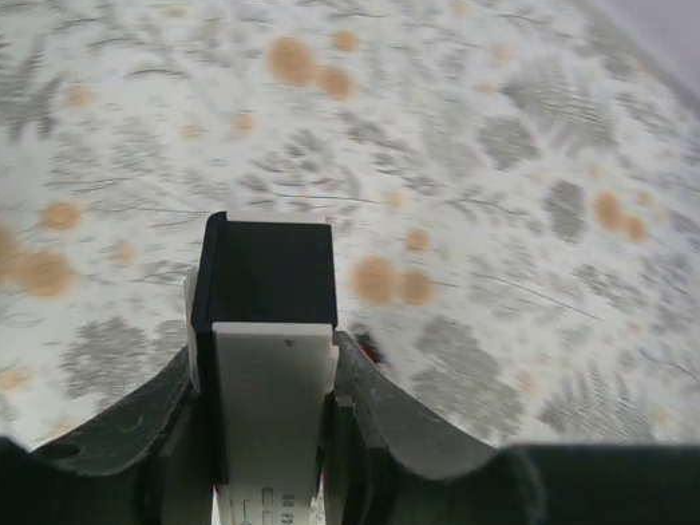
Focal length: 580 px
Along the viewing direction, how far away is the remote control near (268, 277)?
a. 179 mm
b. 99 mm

b

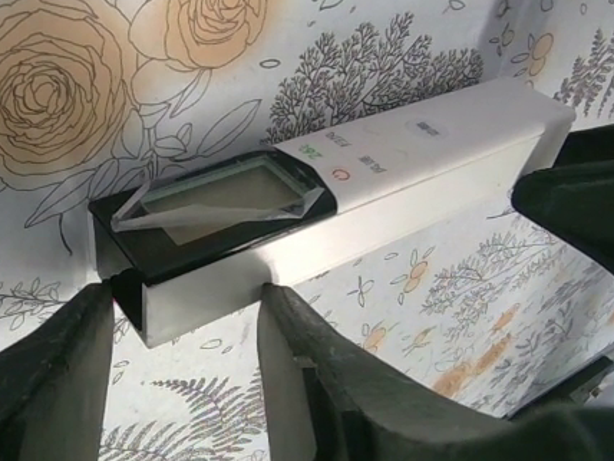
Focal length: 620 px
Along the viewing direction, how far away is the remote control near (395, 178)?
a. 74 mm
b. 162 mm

b

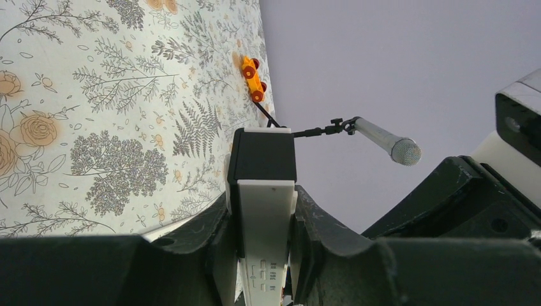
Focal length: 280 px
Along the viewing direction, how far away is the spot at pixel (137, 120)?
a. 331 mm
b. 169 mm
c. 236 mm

a

